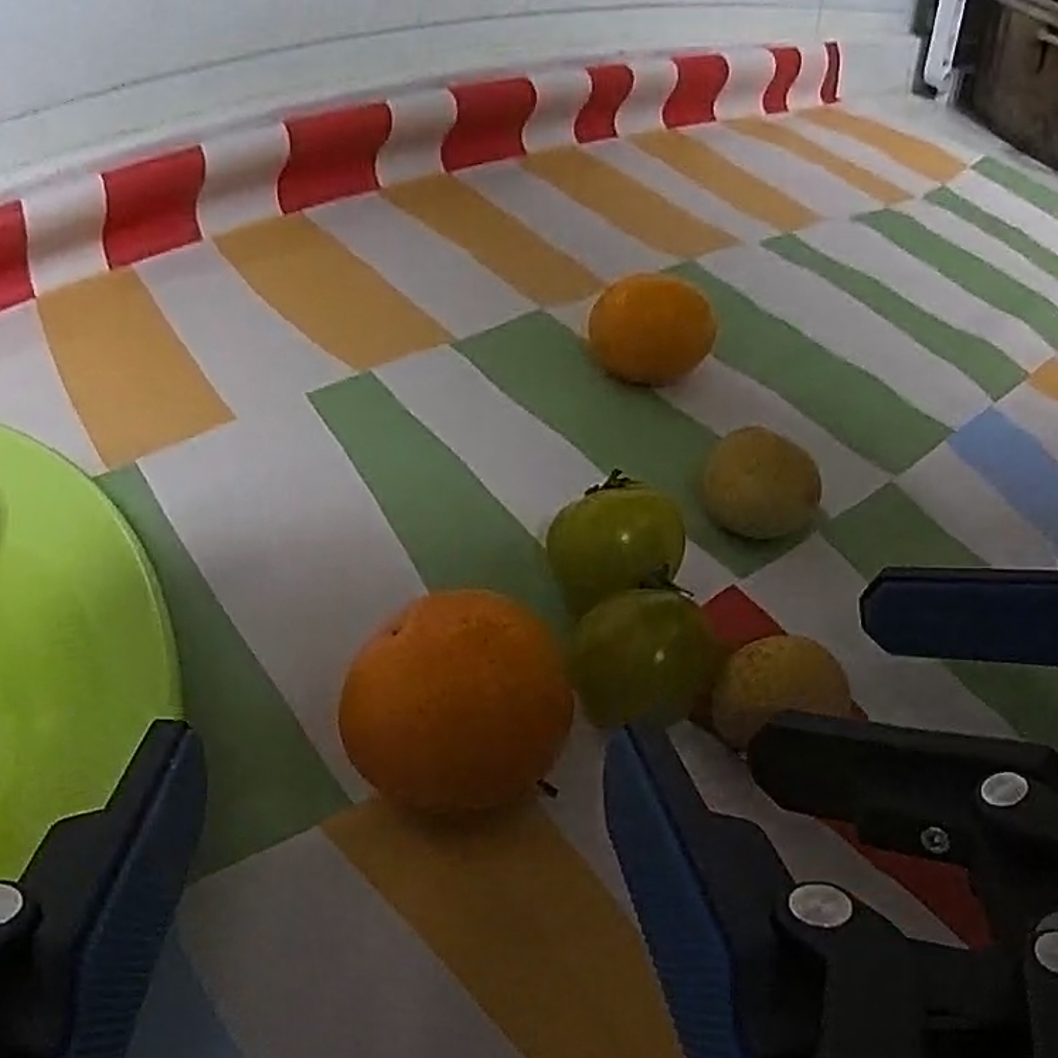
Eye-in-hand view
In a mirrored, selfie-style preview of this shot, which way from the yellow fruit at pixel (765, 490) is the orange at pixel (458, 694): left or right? right
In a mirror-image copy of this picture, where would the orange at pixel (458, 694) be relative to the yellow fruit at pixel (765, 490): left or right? right
